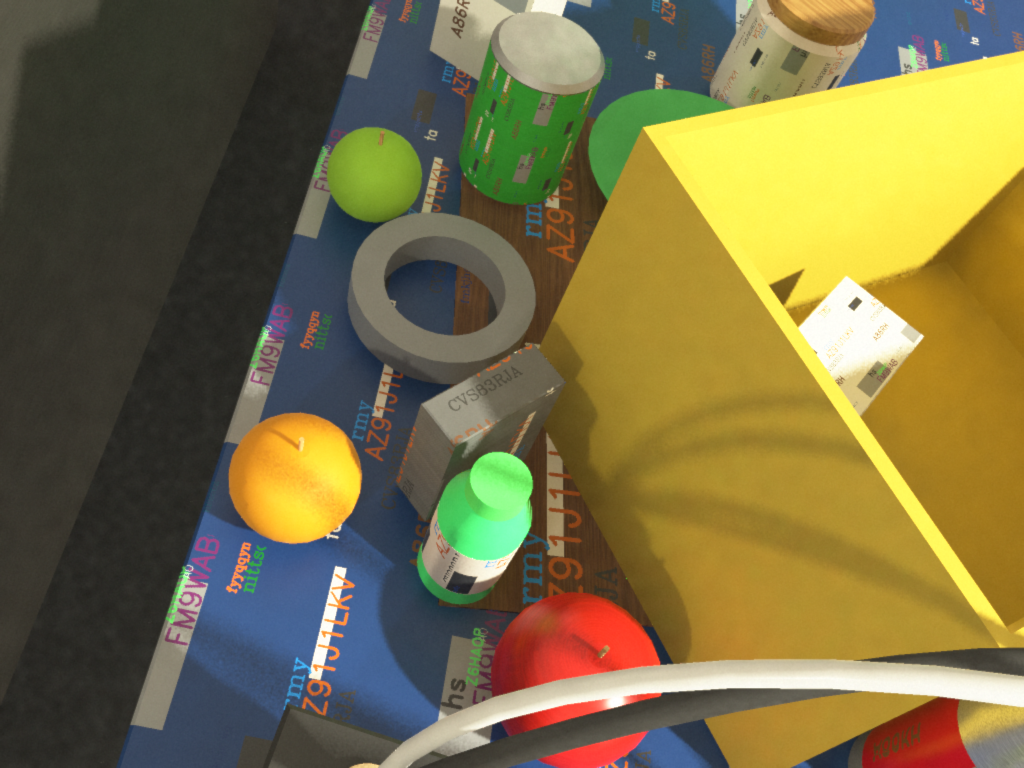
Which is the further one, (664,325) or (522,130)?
(522,130)

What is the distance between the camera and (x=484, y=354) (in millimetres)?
616

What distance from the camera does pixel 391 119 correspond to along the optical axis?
2.418 feet

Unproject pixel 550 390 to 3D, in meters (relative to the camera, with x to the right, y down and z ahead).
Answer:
(0.020, 0.003, 0.535)

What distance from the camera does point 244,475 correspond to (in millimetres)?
513

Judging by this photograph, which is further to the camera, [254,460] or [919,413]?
[919,413]

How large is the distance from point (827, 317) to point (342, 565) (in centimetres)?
32.0

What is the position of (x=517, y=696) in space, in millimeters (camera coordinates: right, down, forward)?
(2, 86, 284)

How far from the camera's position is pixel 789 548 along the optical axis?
0.450 metres

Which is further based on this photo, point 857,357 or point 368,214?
point 368,214

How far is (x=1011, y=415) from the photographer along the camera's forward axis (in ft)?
2.372

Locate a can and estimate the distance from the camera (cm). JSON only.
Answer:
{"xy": [529, 106], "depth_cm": 64.0}

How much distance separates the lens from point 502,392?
527mm

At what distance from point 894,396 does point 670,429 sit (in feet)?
0.889

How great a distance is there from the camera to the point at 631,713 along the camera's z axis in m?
0.276

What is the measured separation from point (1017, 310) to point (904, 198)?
169 millimetres

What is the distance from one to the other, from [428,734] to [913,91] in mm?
410

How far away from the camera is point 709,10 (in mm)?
898
